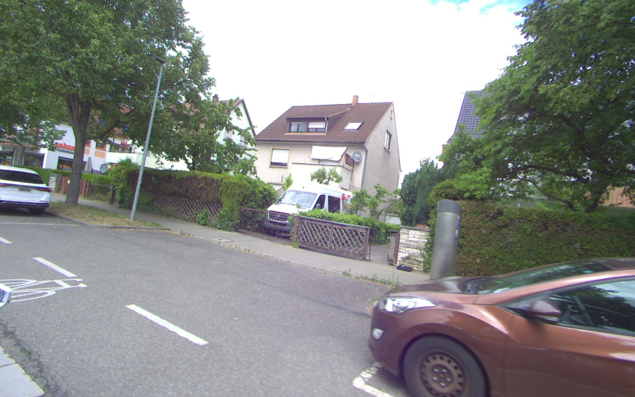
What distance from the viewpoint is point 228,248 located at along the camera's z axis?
971cm

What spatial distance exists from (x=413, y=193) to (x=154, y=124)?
1055 centimetres

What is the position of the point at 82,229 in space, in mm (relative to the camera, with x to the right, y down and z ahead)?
(-6885, 604, 9492)

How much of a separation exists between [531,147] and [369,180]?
1743cm

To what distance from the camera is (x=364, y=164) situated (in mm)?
24577

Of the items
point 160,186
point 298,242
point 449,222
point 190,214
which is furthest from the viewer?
point 160,186

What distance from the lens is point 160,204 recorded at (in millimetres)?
16015

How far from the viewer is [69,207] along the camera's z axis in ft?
42.8

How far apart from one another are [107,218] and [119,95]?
4589 mm

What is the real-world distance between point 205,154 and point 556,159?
16.5 meters

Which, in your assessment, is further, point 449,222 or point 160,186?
point 160,186

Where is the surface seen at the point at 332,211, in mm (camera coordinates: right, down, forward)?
(563, 187, 13720)

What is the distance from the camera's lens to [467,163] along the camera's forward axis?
30.4 ft

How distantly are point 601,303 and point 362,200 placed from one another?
43.7ft

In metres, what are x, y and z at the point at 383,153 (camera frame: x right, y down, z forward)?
(5.51, -4.48, 27.97)

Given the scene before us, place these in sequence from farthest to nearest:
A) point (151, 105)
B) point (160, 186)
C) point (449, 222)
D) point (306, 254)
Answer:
point (160, 186) → point (151, 105) → point (306, 254) → point (449, 222)

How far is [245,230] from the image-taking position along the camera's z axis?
1362 cm

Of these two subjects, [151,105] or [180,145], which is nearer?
[151,105]

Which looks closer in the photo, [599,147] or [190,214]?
[599,147]

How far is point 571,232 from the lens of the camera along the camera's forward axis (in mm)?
7326

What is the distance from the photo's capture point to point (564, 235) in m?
7.36

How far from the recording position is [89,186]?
797 inches

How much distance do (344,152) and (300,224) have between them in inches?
573
